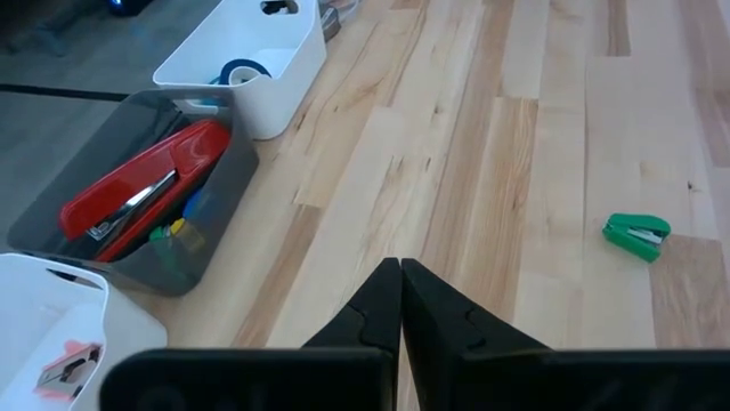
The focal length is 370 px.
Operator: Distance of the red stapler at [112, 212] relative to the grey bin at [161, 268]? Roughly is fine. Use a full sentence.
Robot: The grey bin at [161, 268] and the red stapler at [112, 212] are 10 cm apart.
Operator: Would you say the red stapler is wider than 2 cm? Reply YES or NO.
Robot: YES
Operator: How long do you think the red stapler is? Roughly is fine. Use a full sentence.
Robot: Judging from the image, the red stapler is about 16 cm long.
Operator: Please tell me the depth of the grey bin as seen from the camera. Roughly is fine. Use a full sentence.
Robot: From the viewpoint of this photo, the grey bin is 29 cm away.
